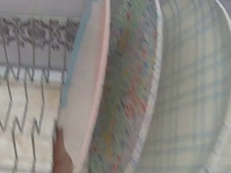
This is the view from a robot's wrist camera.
The nearer to the camera, of the surface at x=190, y=0 and the surface at x=149, y=31, is the surface at x=149, y=31.
The picture puts the surface at x=126, y=158 at a depth of 12 inches.
Relative to the camera, the surface at x=204, y=67 sits at a depth of 13 inches.
The distance between the lens and the surface at x=213, y=136 is 12 inches.
Measured in 3D, the distance from the surface at x=204, y=67 to the surface at x=126, y=158 is 5 inches.
From the surface at x=213, y=136 to the surface at x=168, y=50 it is 6 inches.
Going straight from the surface at x=149, y=31 to the surface at x=190, y=0 covers 3 inches.
